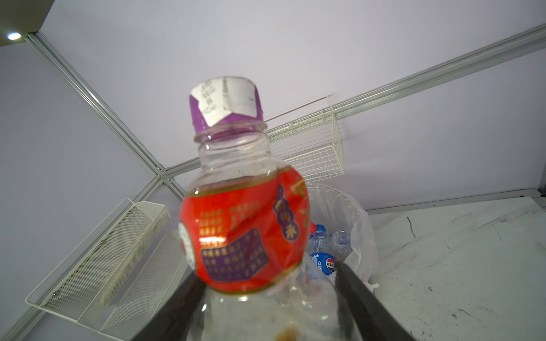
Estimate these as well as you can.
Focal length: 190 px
How far away from the viewer does the surface at (190, 83) sit? Report lengths in centimeters. Number only.
Answer:
56.6
distance camera the surface at (397, 222)
Report lengths in centimeters. Number only.
Answer:
61.1
How far is the surface at (481, 44) from where the picture was taken? Report lengths in centimeters. Number only.
Answer:
37.7
Of the surface at (391, 169) and the surface at (354, 297), is the latter farther from the camera? True or false?
Answer:
false
What is the direct line distance between the surface at (391, 169) and the surface at (190, 83)? Report lengths in centimeters. Number only.
Answer:
65.7
the surface at (156, 160) further than 190 centimetres from cam
True or false?
Answer:
false
